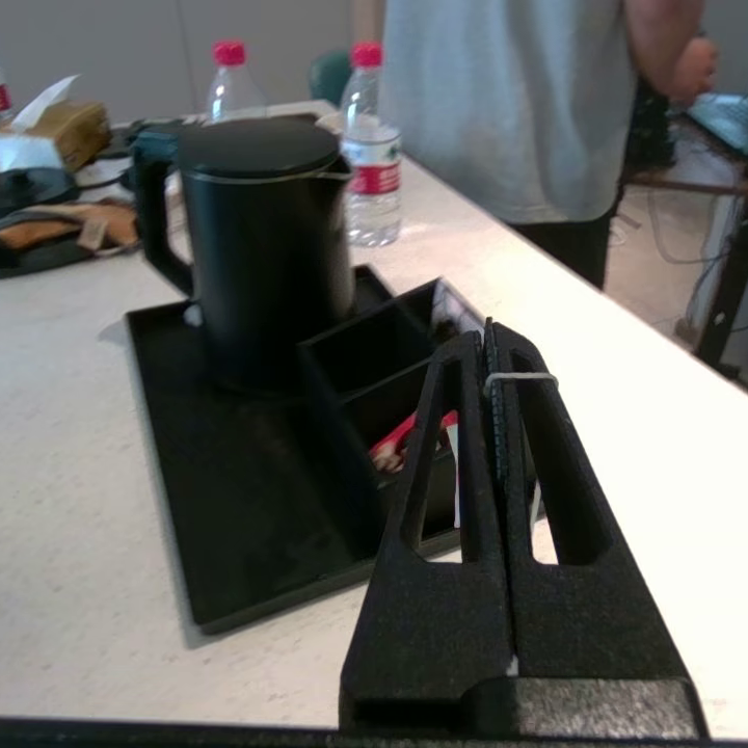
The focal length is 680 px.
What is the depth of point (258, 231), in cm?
48.1
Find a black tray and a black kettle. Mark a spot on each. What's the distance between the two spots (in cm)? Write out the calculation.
Black tray: pixel (276, 528), depth ~ 44.7 cm
Black kettle: pixel (263, 167), depth ~ 46.2 cm
Difference in the image plane ~ 24.4 cm
Depth difference = 46.2 - 44.7 = 1.5 cm
Straight-line distance = sqrt(difference in the image plane**2 + depth difference**2) = sqrt(24.4**2 + 1.5**2) = 24.4 cm
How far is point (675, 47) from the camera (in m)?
0.871
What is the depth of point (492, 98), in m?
0.906
